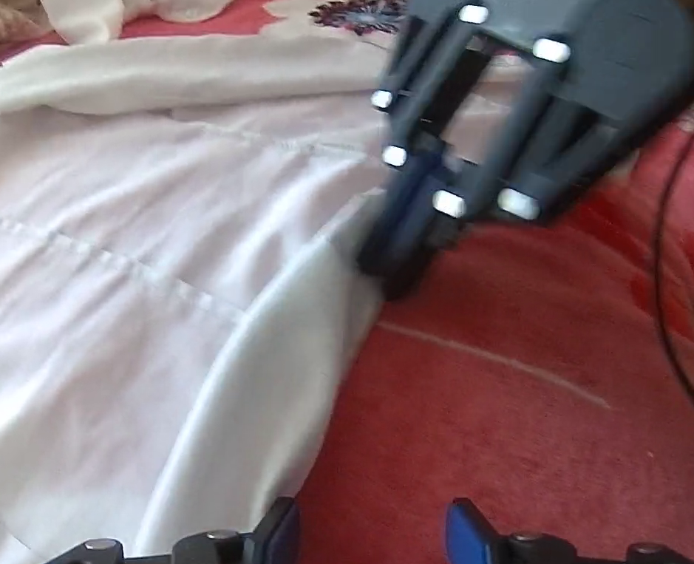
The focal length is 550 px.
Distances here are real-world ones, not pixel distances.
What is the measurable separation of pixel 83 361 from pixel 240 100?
0.19 metres

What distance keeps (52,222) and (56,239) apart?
0.050ft

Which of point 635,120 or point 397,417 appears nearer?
point 635,120

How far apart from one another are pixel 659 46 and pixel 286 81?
0.847ft

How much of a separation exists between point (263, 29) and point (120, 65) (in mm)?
170

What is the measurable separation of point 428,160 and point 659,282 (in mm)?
171

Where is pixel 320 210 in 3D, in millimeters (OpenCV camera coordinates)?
(-12, -33, 255)

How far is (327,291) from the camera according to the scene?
18.3 cm

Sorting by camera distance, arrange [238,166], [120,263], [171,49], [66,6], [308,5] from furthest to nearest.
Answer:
[308,5]
[66,6]
[171,49]
[238,166]
[120,263]

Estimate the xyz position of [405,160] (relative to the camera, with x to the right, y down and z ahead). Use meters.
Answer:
(0.017, -0.037, 0.167)

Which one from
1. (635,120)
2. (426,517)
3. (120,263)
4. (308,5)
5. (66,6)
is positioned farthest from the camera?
(308,5)

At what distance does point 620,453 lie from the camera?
0.18 m

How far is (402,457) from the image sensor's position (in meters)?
0.18

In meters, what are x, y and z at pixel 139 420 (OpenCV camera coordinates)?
(-0.074, 0.046, 0.182)

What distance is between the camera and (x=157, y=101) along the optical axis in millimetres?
317

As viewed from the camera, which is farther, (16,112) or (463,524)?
(16,112)

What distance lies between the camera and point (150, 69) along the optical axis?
1.031 ft

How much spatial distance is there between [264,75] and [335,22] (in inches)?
6.68

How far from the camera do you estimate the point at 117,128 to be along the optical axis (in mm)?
309

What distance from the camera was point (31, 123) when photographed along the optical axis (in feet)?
1.03

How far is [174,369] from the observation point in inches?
7.74

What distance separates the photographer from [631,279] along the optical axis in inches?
9.92
